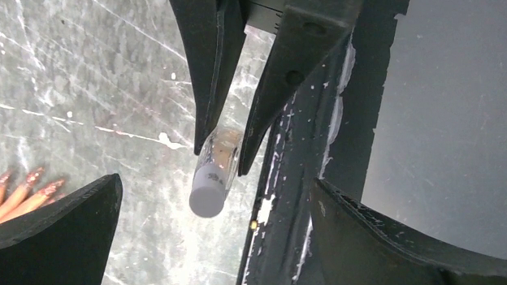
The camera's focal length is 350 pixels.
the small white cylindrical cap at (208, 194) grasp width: 1.7 cm
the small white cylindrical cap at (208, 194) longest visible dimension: 2.6 cm
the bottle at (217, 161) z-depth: 17.9 cm
